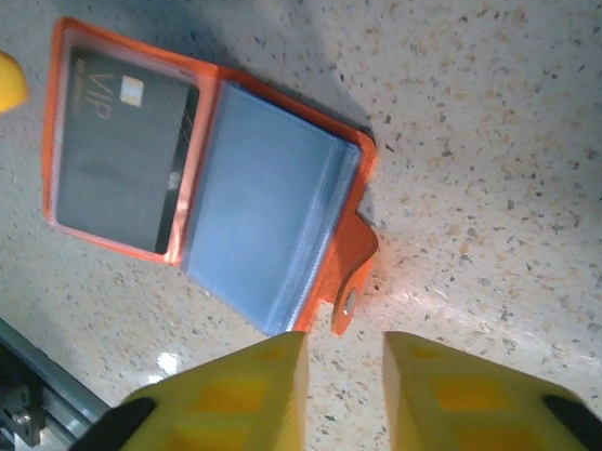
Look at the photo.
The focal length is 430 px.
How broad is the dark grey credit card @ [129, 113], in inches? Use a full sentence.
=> The estimated width of the dark grey credit card @ [129, 113] is 2.2 inches.
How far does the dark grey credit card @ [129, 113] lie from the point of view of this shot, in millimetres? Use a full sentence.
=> The z-distance from the camera to the dark grey credit card @ [129, 113] is 180 millimetres.
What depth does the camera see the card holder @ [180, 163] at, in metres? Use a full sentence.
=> The card holder @ [180, 163] has a depth from the camera of 0.184 metres.
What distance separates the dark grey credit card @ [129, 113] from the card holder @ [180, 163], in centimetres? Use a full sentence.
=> The Euclidean distance from the dark grey credit card @ [129, 113] to the card holder @ [180, 163] measures 3.0 centimetres.
